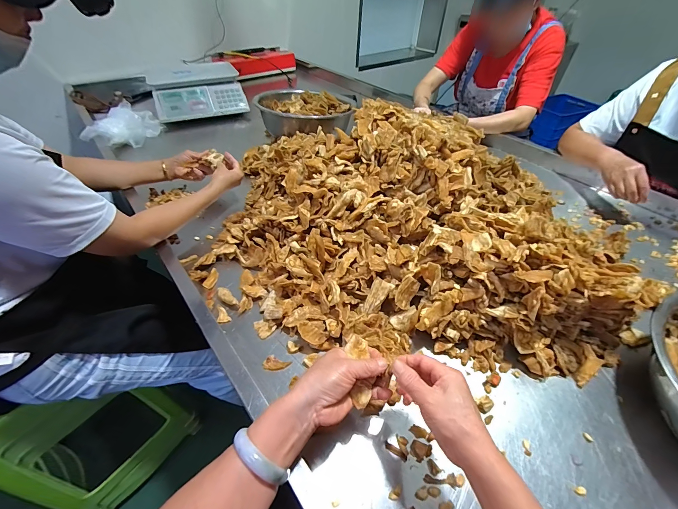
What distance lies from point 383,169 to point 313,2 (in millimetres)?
1763

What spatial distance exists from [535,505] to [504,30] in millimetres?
1381

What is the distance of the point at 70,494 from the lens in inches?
28.22

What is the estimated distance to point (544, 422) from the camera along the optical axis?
0.435 m

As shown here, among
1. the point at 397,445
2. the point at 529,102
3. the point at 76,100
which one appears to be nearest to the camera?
the point at 397,445

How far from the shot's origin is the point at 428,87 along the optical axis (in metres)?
1.207

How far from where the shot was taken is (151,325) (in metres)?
0.615

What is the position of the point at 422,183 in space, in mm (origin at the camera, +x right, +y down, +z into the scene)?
(175, -150, 627)

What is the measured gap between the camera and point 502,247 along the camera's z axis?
0.477 m

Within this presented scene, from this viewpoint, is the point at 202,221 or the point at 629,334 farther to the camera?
the point at 202,221

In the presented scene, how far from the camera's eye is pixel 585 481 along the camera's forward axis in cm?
38.6

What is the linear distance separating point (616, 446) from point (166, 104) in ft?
4.790

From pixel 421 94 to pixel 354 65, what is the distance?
1.299m

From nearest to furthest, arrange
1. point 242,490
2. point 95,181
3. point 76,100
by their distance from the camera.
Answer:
point 242,490 < point 95,181 < point 76,100

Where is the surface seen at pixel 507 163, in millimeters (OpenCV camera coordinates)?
(398, -215, 702)

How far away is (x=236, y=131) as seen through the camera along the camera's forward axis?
47.17 inches

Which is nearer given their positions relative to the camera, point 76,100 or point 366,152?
point 366,152

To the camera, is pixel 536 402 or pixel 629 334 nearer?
pixel 536 402

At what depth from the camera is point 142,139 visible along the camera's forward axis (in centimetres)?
101.3

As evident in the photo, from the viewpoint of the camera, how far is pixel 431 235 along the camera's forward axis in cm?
53.2

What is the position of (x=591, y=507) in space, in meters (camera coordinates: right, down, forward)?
(0.311, 0.311, 0.367)

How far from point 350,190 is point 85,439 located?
1.068 m

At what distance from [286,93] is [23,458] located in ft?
3.852
